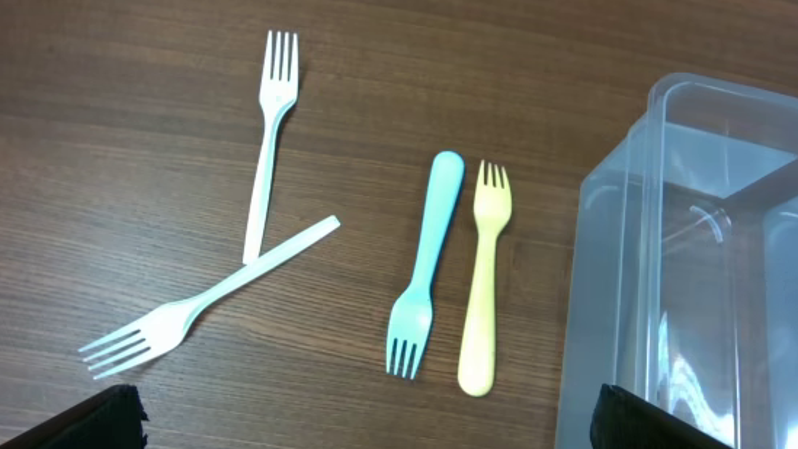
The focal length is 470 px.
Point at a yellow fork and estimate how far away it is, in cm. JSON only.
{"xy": [493, 191], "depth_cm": 32.4}
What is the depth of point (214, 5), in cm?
36.7
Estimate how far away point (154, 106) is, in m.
0.334
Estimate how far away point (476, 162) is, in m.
0.339
